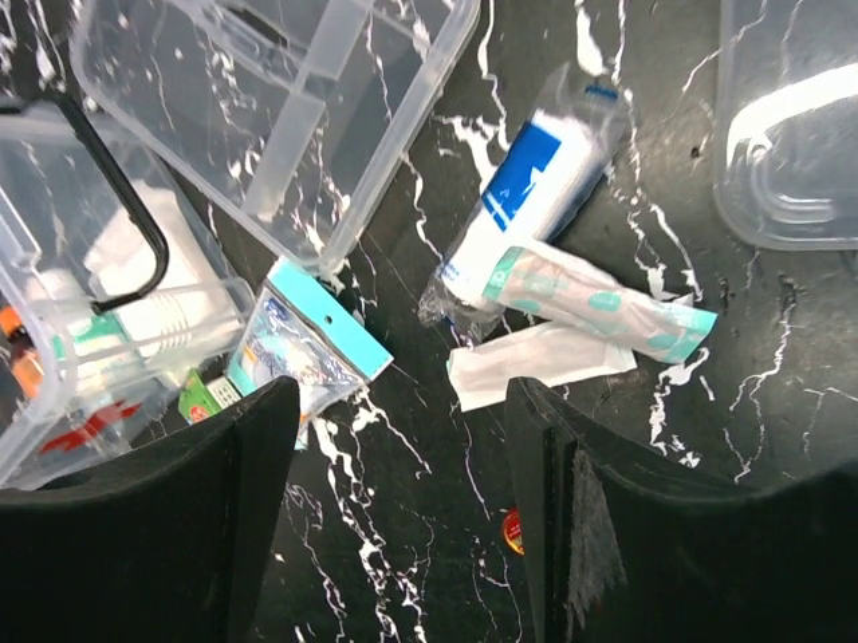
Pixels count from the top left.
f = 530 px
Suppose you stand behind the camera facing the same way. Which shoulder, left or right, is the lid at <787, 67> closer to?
right
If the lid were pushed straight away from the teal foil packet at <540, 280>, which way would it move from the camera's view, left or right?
right
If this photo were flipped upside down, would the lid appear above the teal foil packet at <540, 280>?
no
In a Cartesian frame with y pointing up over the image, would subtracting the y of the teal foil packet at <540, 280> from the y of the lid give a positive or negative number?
positive
